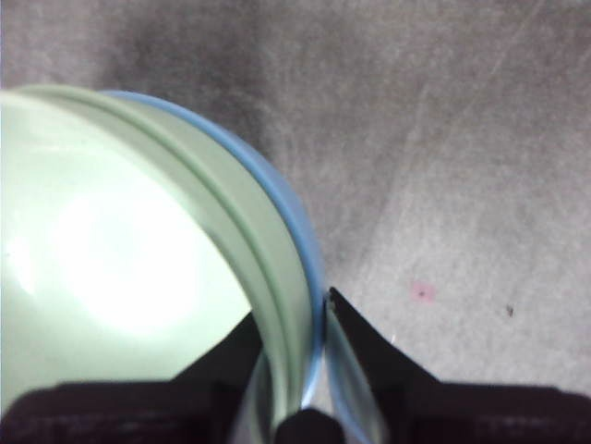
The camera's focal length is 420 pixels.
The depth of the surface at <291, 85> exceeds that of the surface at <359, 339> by eight centimetres.
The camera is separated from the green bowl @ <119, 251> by fifteen centimetres.
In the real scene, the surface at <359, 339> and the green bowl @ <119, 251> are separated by ten centimetres, point to point.
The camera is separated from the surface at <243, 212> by ten centimetres.
